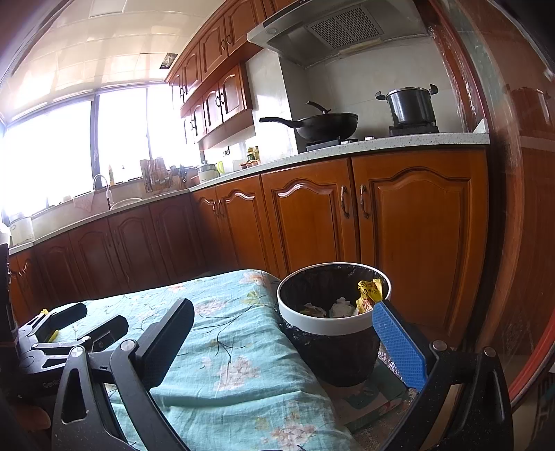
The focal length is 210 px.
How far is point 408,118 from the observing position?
2.029 ft

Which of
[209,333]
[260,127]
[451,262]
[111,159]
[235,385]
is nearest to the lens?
[235,385]

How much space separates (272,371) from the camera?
225mm

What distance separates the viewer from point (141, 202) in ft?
4.31

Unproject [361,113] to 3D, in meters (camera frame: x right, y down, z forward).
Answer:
(0.455, -0.708, 1.012)

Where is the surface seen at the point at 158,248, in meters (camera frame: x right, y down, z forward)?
(-0.932, 0.079, 1.431)

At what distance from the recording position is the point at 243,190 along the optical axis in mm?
1074

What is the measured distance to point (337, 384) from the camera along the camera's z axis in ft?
1.02

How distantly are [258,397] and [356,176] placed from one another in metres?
0.65

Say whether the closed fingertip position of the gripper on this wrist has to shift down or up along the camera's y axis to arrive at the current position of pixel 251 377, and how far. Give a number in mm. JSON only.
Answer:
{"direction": "down", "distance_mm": 134}

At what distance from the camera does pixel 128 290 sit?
4.165ft

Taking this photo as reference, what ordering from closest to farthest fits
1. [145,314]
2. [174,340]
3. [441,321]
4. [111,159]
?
[174,340] → [145,314] → [441,321] → [111,159]

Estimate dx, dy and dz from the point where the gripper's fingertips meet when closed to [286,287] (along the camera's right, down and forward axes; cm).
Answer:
(0.8, 5.7, 26.5)

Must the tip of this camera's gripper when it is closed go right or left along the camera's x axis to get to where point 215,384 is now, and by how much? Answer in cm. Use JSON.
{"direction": "left", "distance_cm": 8.4}

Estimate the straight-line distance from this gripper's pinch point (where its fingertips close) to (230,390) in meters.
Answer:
0.17

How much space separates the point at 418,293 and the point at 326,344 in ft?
1.72

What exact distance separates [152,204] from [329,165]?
4.305ft

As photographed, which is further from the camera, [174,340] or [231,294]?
[231,294]

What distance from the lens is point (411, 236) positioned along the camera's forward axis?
579 mm

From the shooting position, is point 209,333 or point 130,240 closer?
point 209,333

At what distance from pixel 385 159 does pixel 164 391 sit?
0.73m

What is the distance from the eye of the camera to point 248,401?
0.18 metres

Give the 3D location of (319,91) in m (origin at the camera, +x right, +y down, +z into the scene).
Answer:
(0.240, -0.934, 1.116)

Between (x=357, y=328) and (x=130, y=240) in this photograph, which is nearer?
(x=357, y=328)

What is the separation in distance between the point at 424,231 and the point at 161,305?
0.74 m

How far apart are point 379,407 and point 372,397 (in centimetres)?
3.1

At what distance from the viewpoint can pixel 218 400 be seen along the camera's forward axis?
0.18 m
